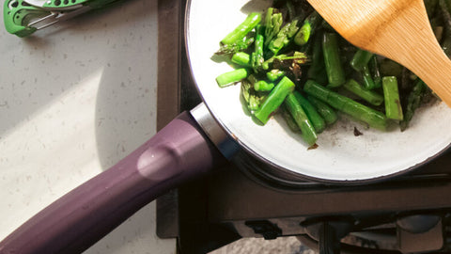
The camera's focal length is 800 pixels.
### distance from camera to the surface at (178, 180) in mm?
501 millimeters.

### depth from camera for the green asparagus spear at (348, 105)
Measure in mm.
535 millimeters.

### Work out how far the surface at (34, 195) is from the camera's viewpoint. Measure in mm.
545 millimeters.

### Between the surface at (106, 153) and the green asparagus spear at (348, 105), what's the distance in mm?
168 millimeters.

